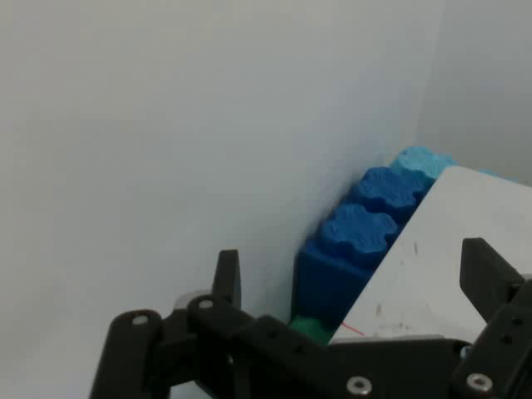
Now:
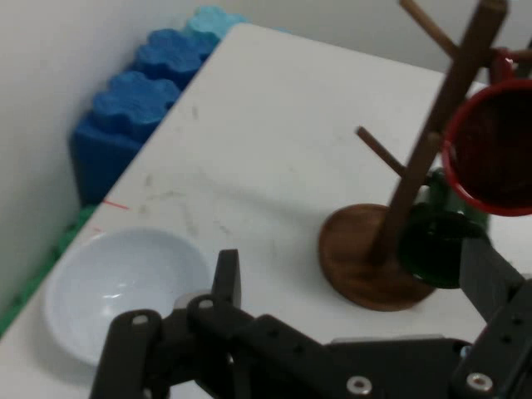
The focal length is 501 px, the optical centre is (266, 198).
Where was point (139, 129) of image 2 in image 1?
[361, 256]
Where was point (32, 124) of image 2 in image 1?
[277, 245]
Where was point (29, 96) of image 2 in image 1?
[281, 223]
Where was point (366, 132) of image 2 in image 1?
out of view
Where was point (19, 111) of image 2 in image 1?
[273, 235]
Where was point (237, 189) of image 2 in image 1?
[463, 330]
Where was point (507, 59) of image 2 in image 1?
out of view
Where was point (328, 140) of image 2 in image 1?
out of view
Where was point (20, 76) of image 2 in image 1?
[280, 207]
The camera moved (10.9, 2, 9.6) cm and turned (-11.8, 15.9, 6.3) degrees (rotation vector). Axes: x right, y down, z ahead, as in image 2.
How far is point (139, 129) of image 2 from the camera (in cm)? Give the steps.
Same point in image 1: (361, 256)
Lens distortion: small
With the camera's turn undone = (361, 256) rotated by (11.8, -15.9, -6.3) degrees = (220, 149)
Disparity in x = 220 - 139 = 81 px
Pixels from centre = 220 - 266 = -46 px
Depth = (focal length * move right - pixels from centre * move ahead) / disparity = (501 * 10.9 - (-46) * 9.6) / 81 = (5460.9 - (-441.6)) / 81 = 5902.5 / 81 = 72.9 cm
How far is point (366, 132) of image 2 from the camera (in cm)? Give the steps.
Same point in image 1: out of view, so can't triangulate
Estimated depth ~ 47.3 cm
